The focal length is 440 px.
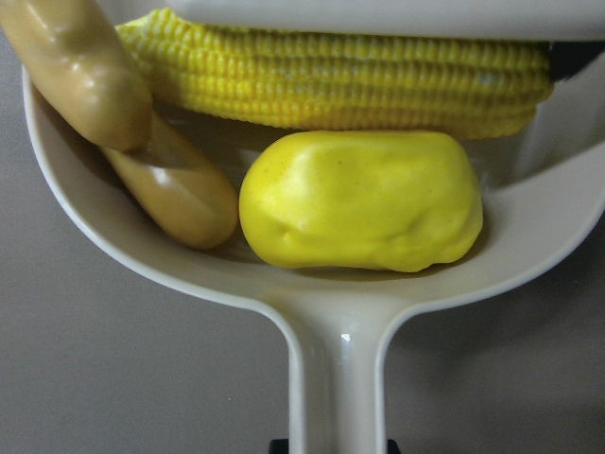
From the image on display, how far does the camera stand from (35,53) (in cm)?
14.4

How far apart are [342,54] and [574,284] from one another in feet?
0.530

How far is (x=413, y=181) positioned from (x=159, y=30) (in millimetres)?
105

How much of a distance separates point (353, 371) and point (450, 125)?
9.7 cm

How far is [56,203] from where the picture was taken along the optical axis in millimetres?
214

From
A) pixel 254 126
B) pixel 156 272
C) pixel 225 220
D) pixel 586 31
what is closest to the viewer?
pixel 586 31

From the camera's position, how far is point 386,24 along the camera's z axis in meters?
0.119

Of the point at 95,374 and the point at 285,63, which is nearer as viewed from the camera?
the point at 285,63

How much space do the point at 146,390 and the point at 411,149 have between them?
169mm

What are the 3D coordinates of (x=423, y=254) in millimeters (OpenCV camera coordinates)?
(46, 10, 166)

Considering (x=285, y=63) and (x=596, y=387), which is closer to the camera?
(x=285, y=63)

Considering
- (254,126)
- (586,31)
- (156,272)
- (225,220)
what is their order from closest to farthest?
(586,31), (156,272), (225,220), (254,126)

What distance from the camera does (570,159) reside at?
6.95 inches

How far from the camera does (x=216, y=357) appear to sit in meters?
0.217

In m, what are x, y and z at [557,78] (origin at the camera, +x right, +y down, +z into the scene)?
(0.087, -0.052, 0.150)

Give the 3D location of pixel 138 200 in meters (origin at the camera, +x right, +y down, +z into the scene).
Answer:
(-0.067, -0.012, 0.180)

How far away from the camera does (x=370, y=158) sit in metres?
0.158

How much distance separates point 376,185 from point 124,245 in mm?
91

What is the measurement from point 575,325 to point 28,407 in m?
0.274

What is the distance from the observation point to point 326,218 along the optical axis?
0.156m

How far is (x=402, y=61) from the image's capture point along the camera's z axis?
148 mm

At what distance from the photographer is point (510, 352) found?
216mm

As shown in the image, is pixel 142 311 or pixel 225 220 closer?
pixel 225 220
